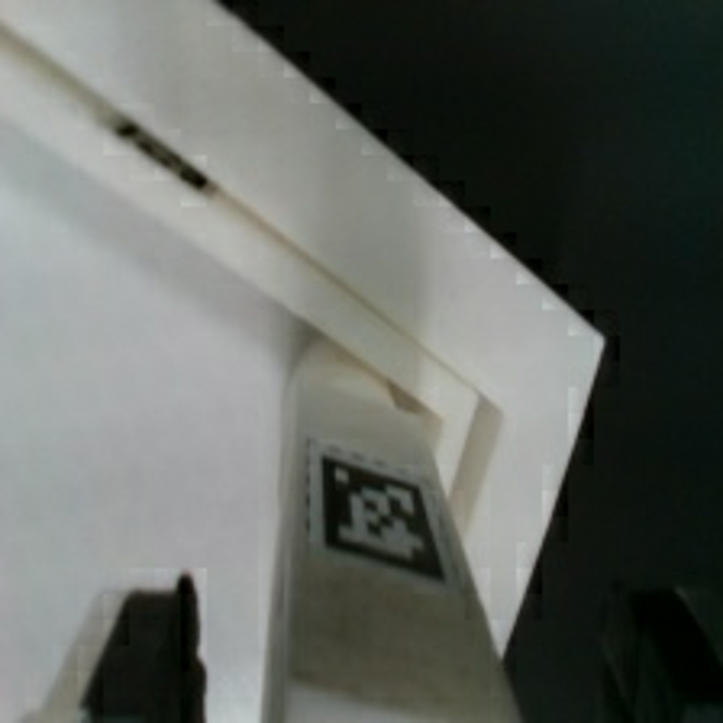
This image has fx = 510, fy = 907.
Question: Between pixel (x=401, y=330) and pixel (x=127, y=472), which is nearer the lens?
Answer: pixel (x=401, y=330)

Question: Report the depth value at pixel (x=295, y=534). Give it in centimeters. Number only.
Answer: 8

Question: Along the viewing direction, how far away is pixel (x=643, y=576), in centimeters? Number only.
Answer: 18

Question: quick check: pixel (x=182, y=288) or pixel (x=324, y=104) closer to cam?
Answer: pixel (x=324, y=104)

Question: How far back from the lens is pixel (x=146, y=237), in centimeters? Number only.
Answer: 13

